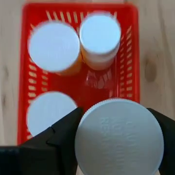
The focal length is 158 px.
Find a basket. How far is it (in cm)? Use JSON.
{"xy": [96, 81], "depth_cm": 20.2}
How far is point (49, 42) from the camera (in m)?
0.138
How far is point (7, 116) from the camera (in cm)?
20.0
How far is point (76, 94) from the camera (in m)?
0.201
